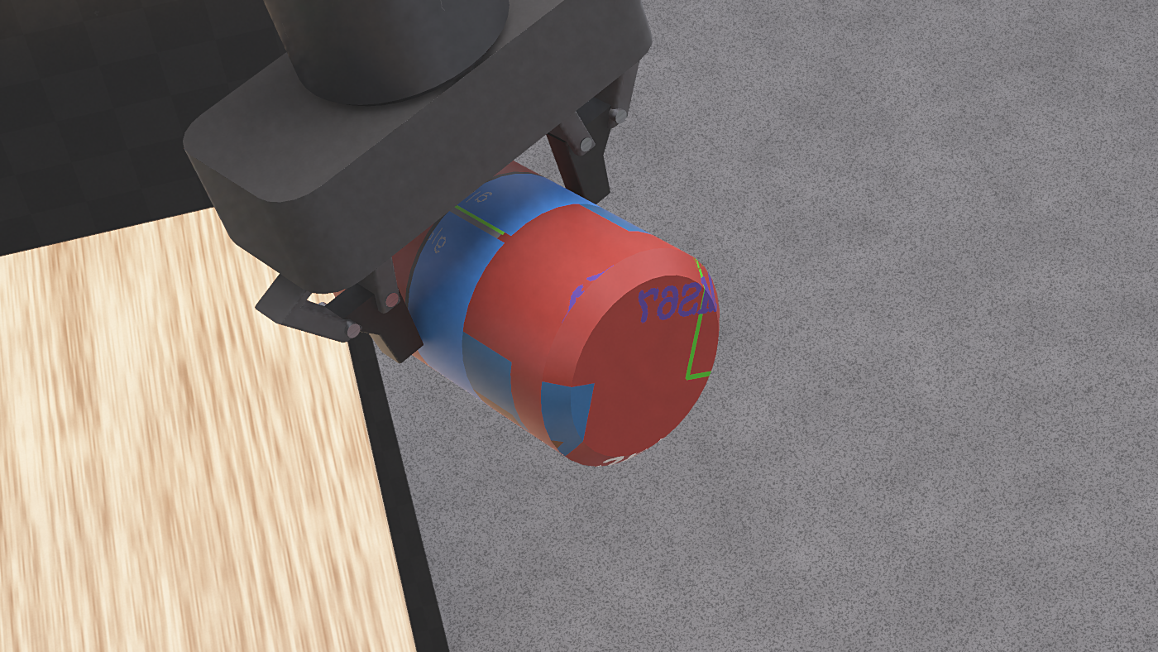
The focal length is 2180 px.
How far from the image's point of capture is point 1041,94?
2059 mm

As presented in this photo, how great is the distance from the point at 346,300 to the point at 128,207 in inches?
26.54

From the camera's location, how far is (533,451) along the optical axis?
1.839 m

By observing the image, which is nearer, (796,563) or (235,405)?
(235,405)

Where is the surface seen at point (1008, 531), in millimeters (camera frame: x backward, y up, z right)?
(-1745, -164, 343)

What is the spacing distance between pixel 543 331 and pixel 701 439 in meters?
1.223

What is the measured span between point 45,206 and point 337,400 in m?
0.323

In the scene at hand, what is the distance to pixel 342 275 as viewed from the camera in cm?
59.7

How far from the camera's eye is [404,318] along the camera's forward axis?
65.2 centimetres

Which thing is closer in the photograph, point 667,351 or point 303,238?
point 303,238

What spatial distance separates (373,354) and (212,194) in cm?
81.9

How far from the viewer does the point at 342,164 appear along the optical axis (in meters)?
0.583

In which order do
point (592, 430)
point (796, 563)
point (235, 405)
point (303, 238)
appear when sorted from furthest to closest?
point (796, 563), point (235, 405), point (592, 430), point (303, 238)

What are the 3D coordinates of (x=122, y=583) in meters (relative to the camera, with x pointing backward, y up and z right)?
(-0.975, -0.115, -0.204)

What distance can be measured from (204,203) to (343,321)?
26.85 inches

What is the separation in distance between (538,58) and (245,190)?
91mm

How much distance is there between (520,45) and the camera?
1.986ft

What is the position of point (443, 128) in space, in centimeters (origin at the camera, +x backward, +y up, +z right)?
(-59.9, 5.4, -3.7)

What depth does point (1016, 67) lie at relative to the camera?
6.844ft

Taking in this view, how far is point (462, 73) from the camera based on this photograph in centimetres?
59.6

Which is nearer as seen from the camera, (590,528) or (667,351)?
(667,351)

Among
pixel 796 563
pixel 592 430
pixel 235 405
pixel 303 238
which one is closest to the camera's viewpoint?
pixel 303 238

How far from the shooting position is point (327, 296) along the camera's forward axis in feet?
3.528
